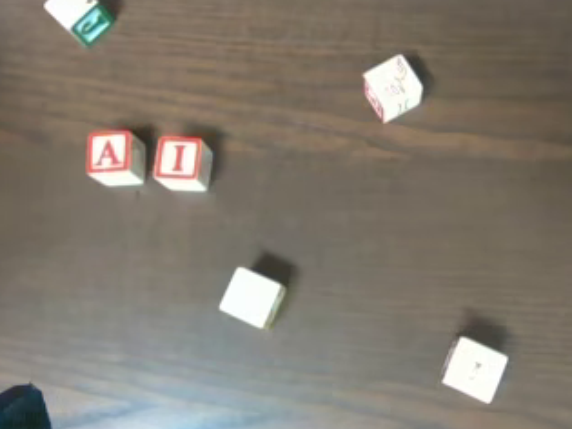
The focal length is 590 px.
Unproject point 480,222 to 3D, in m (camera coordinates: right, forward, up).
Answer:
(0.134, 0.397, -0.006)

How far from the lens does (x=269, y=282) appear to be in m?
0.380

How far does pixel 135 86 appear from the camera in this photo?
458 mm

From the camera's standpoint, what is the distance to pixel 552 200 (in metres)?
0.392

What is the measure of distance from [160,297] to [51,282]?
0.082m

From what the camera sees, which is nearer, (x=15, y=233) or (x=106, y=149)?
(x=106, y=149)

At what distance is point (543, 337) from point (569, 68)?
193 mm

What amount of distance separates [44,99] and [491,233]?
1.144ft

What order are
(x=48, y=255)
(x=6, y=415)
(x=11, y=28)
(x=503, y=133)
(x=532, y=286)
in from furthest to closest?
(x=11, y=28)
(x=48, y=255)
(x=503, y=133)
(x=532, y=286)
(x=6, y=415)

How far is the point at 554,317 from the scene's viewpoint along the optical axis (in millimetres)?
376

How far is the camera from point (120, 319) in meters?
0.419

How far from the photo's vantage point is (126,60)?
0.464 meters

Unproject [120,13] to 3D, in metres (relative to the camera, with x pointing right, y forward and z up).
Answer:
(-0.130, 0.475, 0.159)

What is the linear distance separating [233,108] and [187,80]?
4.3cm

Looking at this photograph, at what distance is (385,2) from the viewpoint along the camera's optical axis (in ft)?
1.456

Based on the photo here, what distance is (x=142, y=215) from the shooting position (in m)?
0.434

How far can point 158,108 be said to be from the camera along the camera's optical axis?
451 millimetres

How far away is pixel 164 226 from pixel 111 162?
2.25 inches

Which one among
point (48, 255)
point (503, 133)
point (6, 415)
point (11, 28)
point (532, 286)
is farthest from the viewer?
point (11, 28)

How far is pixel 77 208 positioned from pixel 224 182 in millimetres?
110

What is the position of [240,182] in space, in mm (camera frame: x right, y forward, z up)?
(-32, 428, 23)

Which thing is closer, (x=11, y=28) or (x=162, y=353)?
(x=162, y=353)
